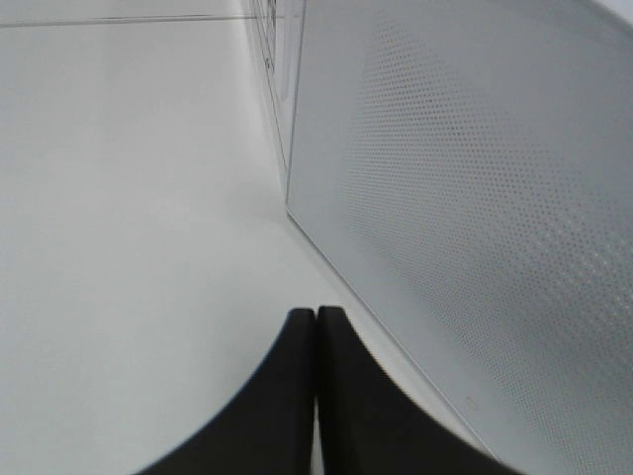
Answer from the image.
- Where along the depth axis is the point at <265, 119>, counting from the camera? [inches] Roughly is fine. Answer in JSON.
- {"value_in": 17}
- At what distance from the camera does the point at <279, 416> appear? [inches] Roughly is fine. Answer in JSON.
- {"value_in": 3}
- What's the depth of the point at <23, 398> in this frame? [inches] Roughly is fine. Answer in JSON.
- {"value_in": 12}
